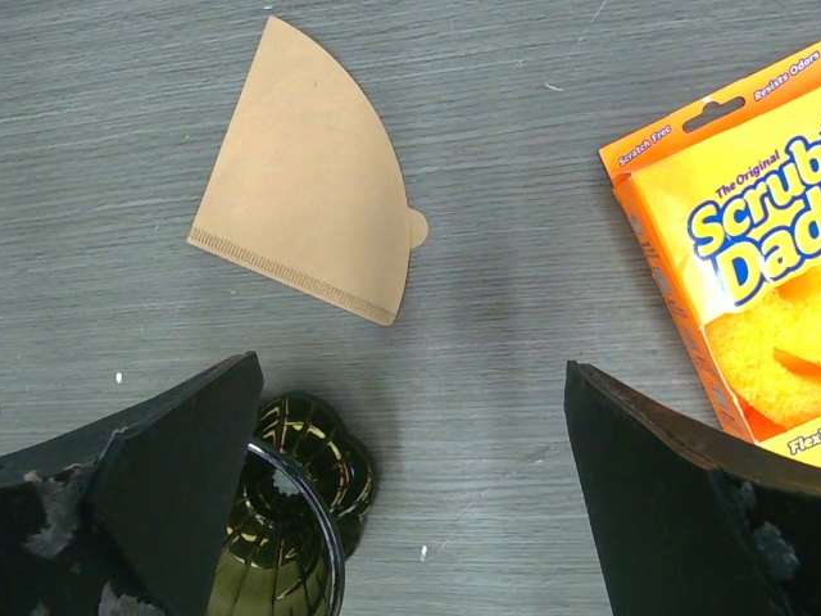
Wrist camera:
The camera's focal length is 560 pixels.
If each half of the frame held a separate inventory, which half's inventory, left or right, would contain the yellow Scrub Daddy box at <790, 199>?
right
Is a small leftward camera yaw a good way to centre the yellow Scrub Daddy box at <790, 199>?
no
